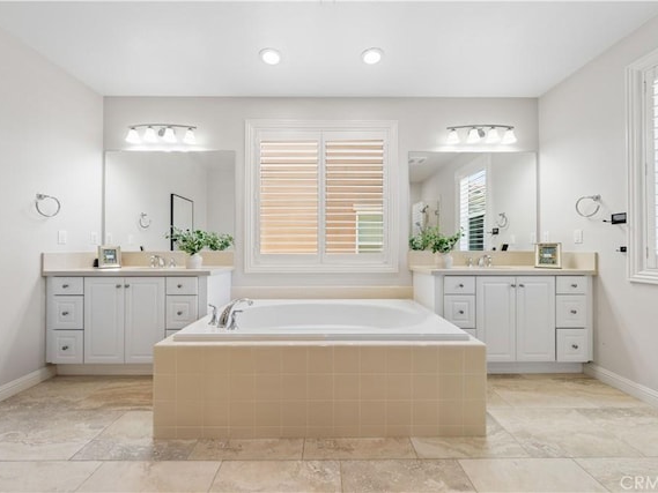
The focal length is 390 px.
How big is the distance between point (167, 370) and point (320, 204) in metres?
1.99

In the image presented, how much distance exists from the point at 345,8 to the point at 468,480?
2501 mm

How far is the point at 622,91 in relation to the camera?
2.63 metres

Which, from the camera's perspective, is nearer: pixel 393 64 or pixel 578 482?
pixel 578 482

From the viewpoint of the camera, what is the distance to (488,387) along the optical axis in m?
2.74

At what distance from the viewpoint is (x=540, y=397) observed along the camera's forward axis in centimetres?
255

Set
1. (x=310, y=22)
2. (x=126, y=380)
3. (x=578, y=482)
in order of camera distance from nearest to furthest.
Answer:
1. (x=578, y=482)
2. (x=310, y=22)
3. (x=126, y=380)

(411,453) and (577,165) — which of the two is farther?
(577,165)

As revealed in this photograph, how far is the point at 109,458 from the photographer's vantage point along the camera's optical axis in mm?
1791

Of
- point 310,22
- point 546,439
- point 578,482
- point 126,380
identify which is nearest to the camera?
point 578,482

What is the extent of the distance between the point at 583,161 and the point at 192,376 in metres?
3.12

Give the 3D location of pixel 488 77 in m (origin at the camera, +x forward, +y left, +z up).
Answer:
(3.14, -1.28, 1.35)

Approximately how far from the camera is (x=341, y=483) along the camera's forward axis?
5.29ft

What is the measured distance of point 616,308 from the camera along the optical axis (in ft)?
8.92

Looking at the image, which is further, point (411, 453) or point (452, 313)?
point (452, 313)

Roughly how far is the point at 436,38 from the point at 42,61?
2.78 meters

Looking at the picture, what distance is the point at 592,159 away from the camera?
2.90 metres

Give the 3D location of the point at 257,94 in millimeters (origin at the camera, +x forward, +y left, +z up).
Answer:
(3411, 629, 1338)

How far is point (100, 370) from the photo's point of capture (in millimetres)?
2997

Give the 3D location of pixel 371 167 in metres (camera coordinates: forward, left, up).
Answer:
(3.54, -0.39, 0.71)

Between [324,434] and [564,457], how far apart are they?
113 cm

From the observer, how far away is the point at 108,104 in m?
3.48

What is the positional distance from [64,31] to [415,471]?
3227 mm
